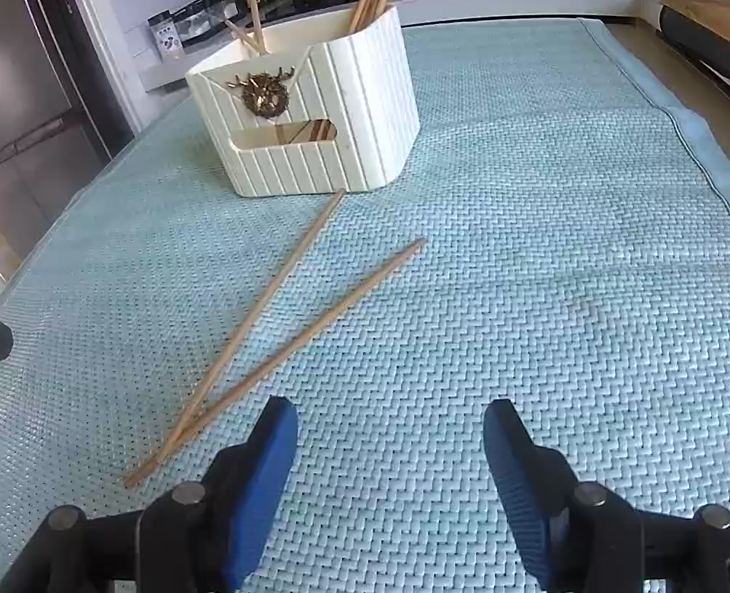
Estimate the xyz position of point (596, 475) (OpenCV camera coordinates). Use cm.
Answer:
(9.8, 7.7, 16.2)

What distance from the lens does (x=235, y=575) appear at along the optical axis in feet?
0.212

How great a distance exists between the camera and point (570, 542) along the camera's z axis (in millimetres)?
65

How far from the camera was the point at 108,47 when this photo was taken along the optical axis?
0.731 metres

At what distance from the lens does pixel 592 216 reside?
27.3 centimetres

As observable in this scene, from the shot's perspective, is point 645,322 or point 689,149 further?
point 689,149

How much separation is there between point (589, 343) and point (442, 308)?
0.083 meters

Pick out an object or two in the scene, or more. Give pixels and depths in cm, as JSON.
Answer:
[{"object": "holder", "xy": [316, 126], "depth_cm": 31.6}]

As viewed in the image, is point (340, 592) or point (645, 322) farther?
point (645, 322)

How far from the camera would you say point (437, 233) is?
0.290m

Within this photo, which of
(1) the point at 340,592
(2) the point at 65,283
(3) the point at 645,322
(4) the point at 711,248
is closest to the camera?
(1) the point at 340,592

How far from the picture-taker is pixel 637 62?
1.449 ft

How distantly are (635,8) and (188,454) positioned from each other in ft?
2.853

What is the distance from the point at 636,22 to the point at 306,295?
76.5 centimetres

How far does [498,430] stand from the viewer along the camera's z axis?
103 millimetres

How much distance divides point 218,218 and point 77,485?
0.827ft

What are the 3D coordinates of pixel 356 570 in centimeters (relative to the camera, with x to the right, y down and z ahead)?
(-0.5, 11.4, 16.1)

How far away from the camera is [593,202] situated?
0.925ft
